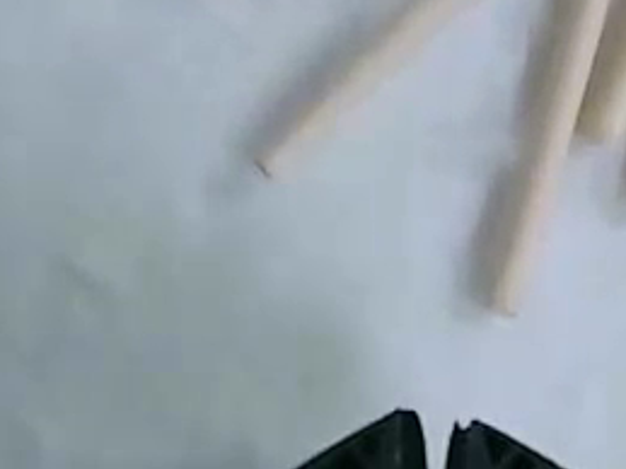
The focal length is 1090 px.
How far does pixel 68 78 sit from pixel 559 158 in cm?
6.7

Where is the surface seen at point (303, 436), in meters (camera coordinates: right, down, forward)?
(-0.001, 0.027, 0.149)

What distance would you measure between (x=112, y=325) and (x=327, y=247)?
0.030 m

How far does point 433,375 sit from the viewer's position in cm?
15.3

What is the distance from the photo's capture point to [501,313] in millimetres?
153

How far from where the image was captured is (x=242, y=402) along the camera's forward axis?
148mm

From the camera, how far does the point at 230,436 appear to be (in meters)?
0.148

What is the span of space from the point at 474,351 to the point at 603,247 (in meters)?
0.025

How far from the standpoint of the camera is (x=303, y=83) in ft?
0.504

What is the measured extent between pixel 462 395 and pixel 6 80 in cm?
7.3

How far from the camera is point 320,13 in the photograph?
0.155 metres

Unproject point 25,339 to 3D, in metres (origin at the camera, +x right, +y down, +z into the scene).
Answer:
(-0.036, 0.013, 0.145)

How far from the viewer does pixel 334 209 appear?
15.3 centimetres

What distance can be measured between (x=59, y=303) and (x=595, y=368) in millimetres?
75

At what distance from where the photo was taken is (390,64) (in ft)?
0.503

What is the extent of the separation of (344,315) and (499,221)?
0.087 ft

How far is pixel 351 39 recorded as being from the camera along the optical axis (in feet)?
0.510

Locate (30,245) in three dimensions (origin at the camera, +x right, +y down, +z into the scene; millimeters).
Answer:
(-35, 2, 146)
